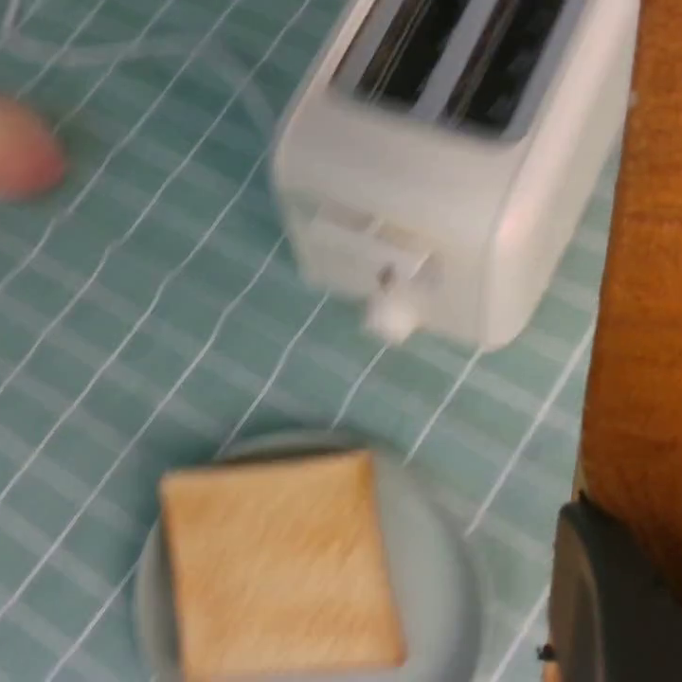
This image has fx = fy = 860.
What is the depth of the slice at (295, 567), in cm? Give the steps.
Actual size: about 10.5 cm
Edge pixels: (174, 583), (383, 557)
Size in the image = sqrt((383 - 174)^2 + (583 - 557)^2) = 211 px
Distance = focal length * actual size / size in the image = 860 * 10.5 / 211 = 42.8 cm
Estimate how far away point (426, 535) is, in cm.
46.5
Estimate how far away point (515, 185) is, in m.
0.362
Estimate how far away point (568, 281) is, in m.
0.518
